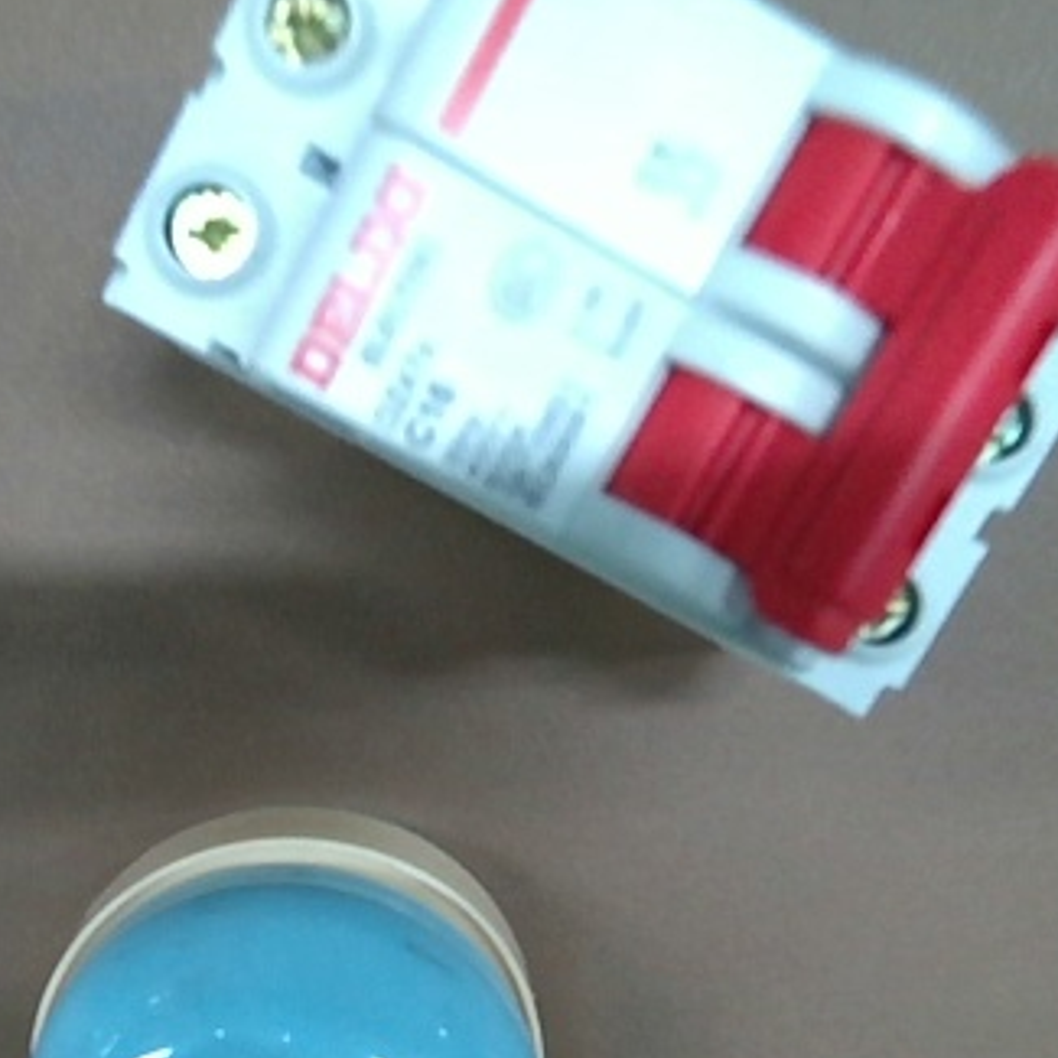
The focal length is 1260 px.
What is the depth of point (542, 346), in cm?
8.1
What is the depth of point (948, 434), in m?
0.075
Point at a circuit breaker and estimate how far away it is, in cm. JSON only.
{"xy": [642, 265], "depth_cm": 8.0}
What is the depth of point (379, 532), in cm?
14.6
